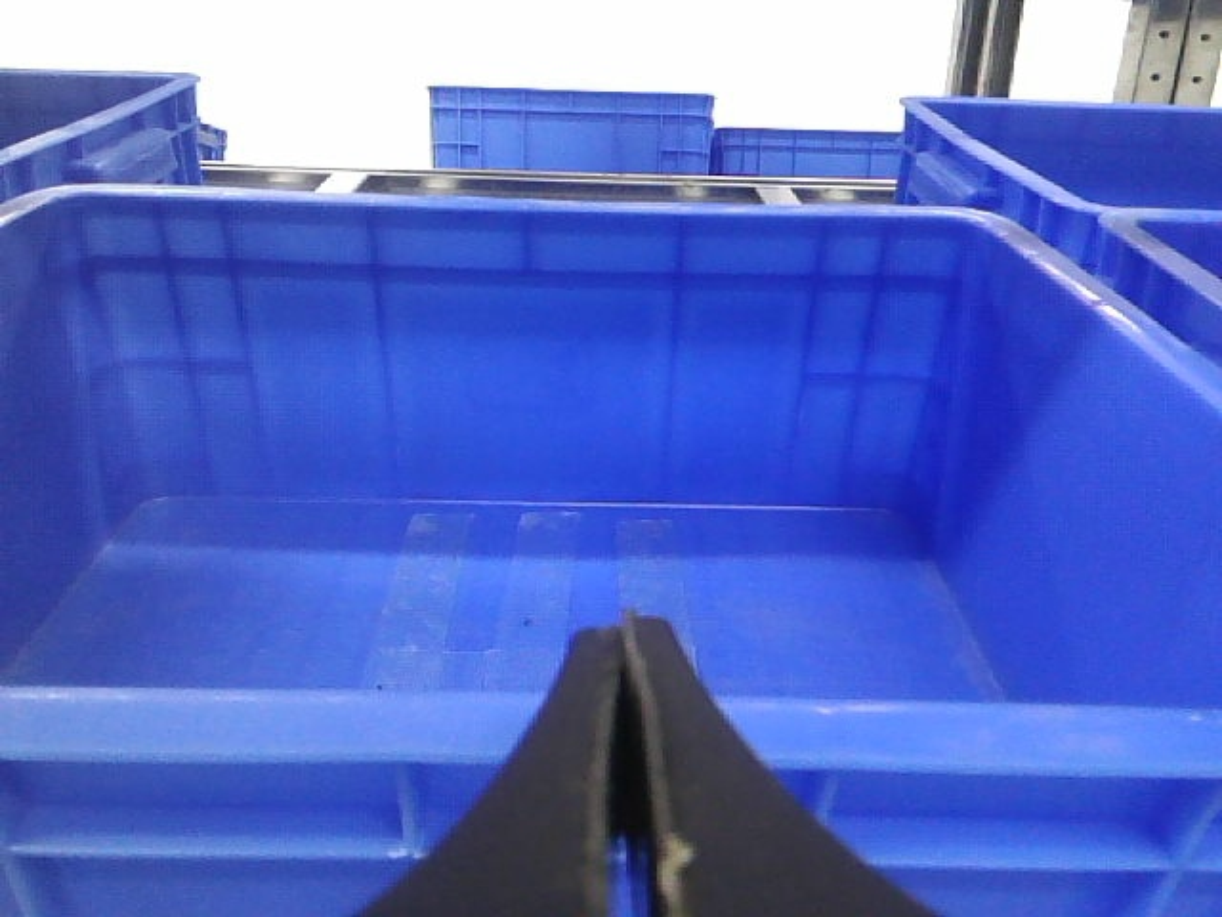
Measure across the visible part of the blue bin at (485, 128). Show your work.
Real size ≈ 31.0 cm
Edge pixels: (433, 126), (711, 135)
Apparent size = √((711 - 433)² + (135 - 126)²) = 278 px
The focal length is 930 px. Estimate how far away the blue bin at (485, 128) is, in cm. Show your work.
Distance from the camera = focal length · real size / apparent size = 930 · 31.0 / 278 = 103.7 cm
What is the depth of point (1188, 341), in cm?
34.2
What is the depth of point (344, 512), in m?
0.456
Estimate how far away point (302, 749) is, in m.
0.158
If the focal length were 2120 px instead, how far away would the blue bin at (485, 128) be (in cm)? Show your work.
Distance from the camera = focal length · real size / apparent size = 2120 · 31.0 / 278 = 236.4 cm
